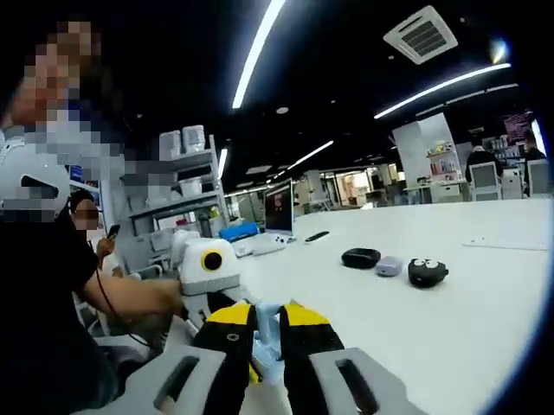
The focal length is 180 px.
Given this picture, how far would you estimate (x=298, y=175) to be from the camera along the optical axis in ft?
18.61

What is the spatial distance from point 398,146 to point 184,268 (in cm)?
580.5

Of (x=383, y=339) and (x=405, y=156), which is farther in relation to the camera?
(x=405, y=156)

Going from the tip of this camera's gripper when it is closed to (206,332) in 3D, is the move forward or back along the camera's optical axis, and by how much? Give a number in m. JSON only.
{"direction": "back", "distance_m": 0.061}

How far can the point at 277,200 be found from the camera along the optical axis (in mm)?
884

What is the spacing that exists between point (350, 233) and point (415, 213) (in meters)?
0.34

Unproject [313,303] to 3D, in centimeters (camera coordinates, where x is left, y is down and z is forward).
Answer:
(-6.9, 13.3, 26.0)

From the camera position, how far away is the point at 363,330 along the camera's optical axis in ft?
0.54

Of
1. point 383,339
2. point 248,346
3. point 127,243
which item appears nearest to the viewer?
point 248,346

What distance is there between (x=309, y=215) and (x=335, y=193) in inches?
159.71

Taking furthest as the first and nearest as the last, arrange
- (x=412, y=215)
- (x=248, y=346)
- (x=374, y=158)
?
(x=374, y=158)
(x=412, y=215)
(x=248, y=346)

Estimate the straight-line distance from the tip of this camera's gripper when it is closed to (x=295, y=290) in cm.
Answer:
21.0

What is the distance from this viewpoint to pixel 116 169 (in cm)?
185.7

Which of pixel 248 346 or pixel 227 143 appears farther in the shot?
pixel 227 143

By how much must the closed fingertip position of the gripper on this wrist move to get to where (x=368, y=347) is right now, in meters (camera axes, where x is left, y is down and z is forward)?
(-0.091, 0.079, 0.007)

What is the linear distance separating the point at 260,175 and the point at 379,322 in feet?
19.01

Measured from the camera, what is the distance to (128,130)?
210.2 cm

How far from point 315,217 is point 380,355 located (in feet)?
4.24

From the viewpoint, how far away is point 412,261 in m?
0.23

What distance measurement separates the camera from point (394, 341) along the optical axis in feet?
0.41

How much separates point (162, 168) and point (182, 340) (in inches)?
96.64

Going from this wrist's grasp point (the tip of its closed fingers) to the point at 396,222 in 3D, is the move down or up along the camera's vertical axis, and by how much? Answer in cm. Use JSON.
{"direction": "up", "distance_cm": 4.2}

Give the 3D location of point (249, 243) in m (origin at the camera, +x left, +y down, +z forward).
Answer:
(0.092, 0.111, 0.830)

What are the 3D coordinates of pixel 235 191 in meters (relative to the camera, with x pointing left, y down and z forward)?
(1.156, -0.921, 5.952)

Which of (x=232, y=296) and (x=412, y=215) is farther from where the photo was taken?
(x=412, y=215)

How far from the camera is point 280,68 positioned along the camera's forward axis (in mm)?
1796

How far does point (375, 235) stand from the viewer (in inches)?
20.33
